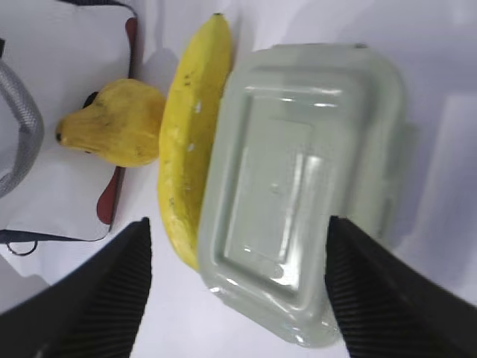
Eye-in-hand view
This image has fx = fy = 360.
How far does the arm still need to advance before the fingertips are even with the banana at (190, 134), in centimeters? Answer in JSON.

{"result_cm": 15.2}

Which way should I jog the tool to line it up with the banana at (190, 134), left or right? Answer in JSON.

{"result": "left"}

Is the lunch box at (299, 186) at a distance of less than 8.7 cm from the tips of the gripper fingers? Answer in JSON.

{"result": true}

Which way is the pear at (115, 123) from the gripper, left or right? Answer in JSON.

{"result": "left"}

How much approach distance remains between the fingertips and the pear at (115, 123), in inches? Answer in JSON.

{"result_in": 6.8}

